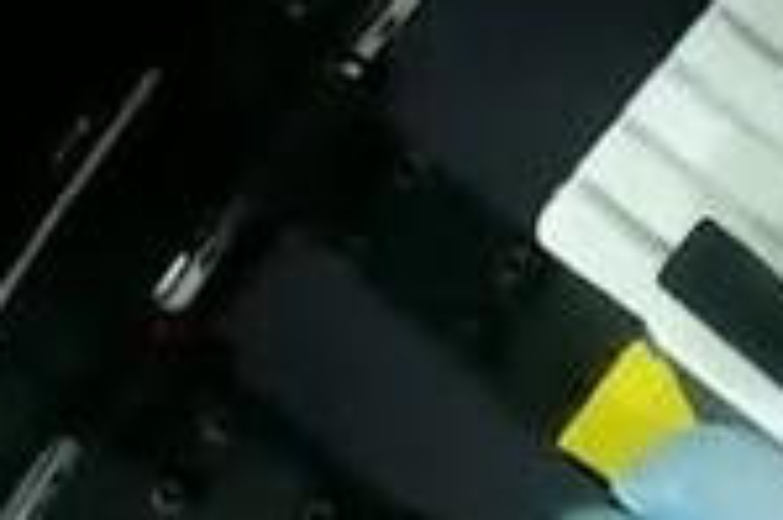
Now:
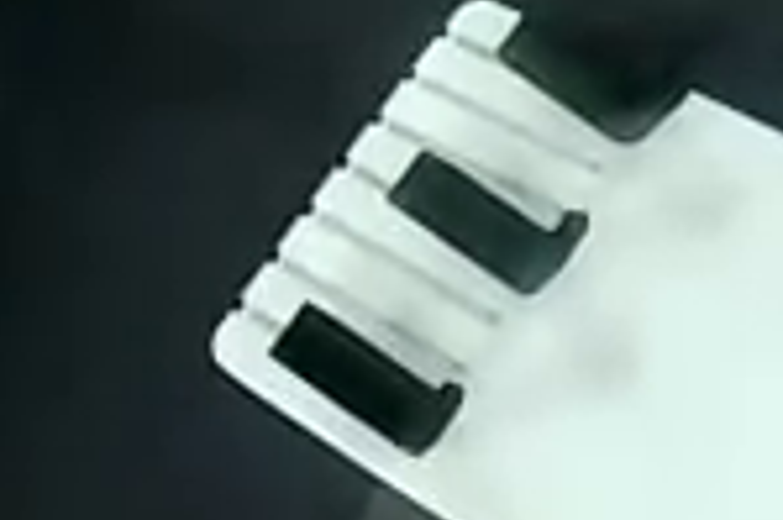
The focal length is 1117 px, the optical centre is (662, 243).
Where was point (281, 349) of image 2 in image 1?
[671, 275]
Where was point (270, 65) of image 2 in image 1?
out of view
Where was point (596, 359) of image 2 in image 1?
out of view
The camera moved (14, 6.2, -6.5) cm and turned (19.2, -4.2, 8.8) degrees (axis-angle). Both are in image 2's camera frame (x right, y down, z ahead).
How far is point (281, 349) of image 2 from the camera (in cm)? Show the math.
In image 1: (671, 275)
Lens distortion: too large to triangulate
Estimated depth ~ 30.9 cm
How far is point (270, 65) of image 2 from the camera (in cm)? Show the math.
In image 1: out of view, so can't triangulate
Estimated depth ~ 39.2 cm
